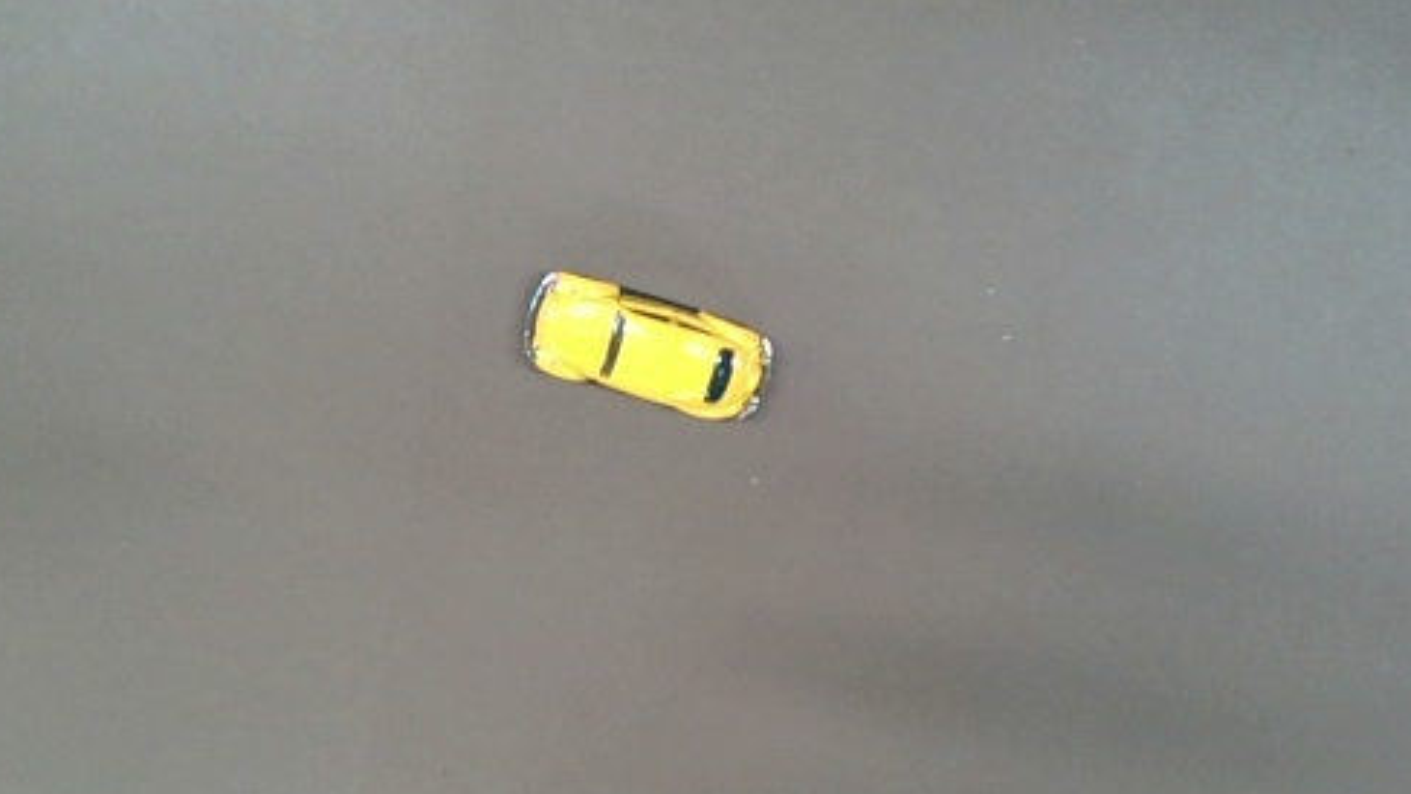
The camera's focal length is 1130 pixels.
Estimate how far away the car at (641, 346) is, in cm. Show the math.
Physical size ≈ 11.4 cm
Edge pixels: (525, 314), (765, 382)
Apparent size = √((765 - 525)² + (382 - 314)²) = 249 px
Distance = focal length × physical size / apparent size = 1130 × 11.4 / 249 = 51.7 cm
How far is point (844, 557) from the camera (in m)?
0.553
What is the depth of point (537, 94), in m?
0.499
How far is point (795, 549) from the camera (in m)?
0.553
